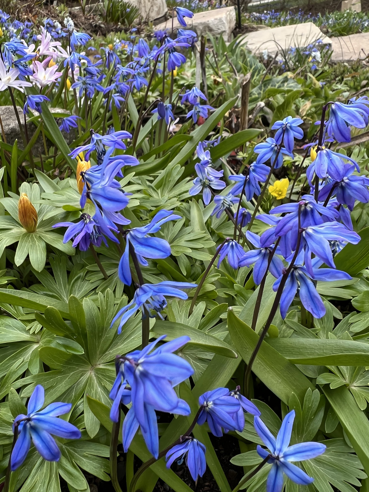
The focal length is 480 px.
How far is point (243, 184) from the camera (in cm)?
49.2
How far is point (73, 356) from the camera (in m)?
0.384
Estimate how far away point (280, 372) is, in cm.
37.1
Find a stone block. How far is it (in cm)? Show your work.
Location: (285, 38)
Edges: (243, 43), (331, 38)
Apparent size = √((331 − 243)² + (43 − 38)²) = 88 px
Real size ≈ 34.0 cm
Depth = focal length × real size / apparent size = 480 × 34.0 / 88 = 185.5 cm
